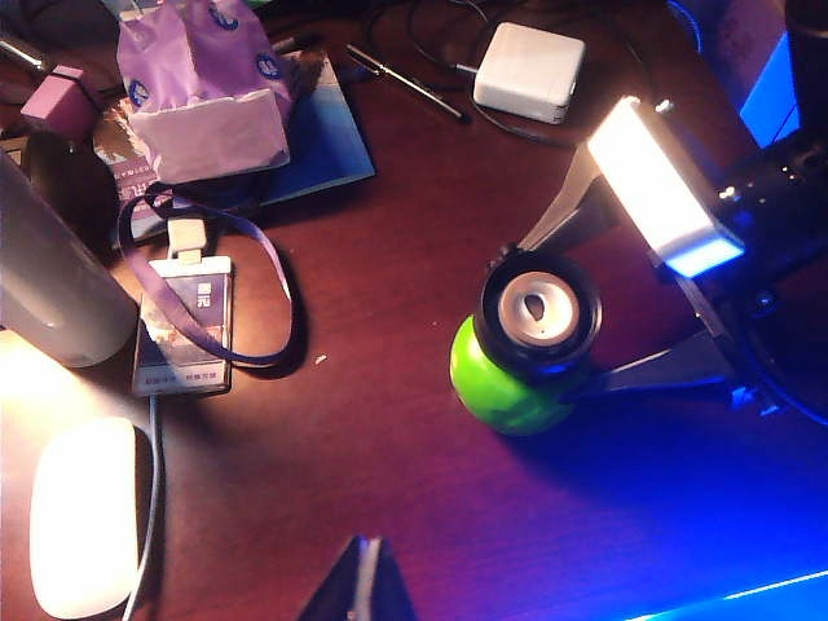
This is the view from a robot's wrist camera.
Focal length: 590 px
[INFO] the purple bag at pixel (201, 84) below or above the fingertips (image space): above
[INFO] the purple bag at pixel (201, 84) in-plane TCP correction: 6in left and 1in up
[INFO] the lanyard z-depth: 16in
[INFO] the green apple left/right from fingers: 2in right
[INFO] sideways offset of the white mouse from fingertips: 8in left
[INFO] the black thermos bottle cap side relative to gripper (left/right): right
